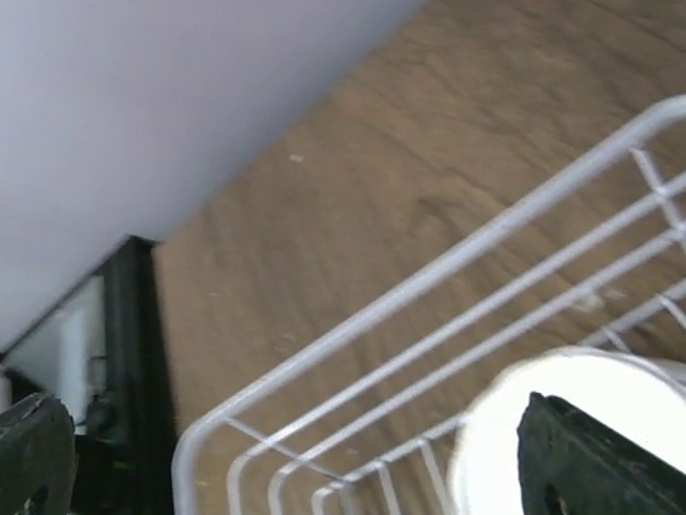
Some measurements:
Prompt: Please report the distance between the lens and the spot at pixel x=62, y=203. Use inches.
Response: 26 inches

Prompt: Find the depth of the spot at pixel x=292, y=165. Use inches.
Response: 23 inches

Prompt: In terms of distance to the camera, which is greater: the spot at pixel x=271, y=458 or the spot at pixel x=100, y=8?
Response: the spot at pixel x=100, y=8

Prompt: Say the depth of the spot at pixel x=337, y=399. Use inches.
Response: 15 inches

